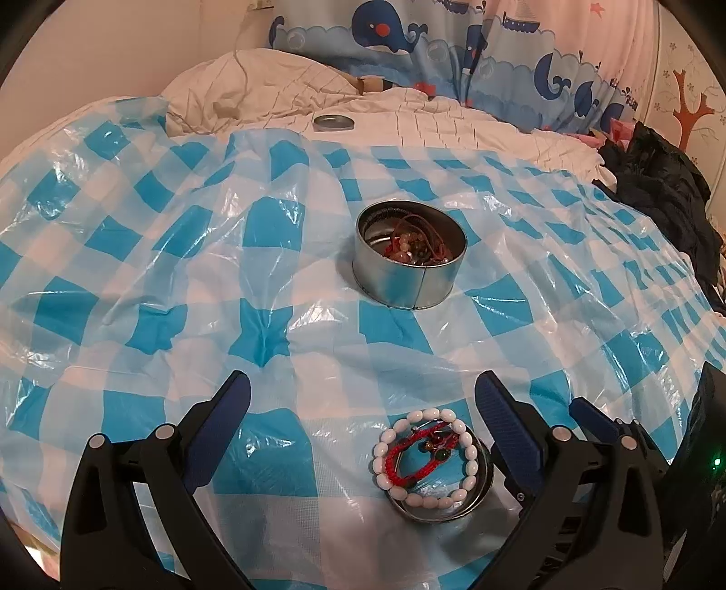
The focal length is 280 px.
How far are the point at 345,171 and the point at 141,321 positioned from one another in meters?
0.329

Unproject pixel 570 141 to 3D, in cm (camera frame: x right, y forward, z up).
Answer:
(81.2, 72.7, 59.5)

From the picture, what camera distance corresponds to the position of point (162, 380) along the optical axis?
0.496 ft

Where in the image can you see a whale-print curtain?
(454, 41)

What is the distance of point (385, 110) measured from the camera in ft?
2.271

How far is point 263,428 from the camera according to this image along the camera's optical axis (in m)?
0.136

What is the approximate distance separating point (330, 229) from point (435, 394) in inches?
7.17

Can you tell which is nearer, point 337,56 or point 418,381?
point 418,381

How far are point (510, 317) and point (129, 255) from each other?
1.260ft

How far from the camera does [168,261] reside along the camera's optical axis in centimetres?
21.9

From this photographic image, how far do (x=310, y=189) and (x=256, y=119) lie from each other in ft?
1.767

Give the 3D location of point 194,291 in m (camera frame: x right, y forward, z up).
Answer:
(-0.148, 0.219, 0.004)

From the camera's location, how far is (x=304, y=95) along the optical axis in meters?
0.693

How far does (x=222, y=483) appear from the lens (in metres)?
0.108

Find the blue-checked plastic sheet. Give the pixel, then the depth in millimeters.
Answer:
(181,272), 224 millimeters

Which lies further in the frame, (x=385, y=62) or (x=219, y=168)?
(x=385, y=62)

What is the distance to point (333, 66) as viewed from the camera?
791 mm

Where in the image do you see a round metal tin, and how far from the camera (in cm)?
(410,254), 25.9 cm

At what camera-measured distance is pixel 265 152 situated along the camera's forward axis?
1.032ft

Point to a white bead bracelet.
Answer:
[380,463]

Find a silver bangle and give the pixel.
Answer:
(454, 508)
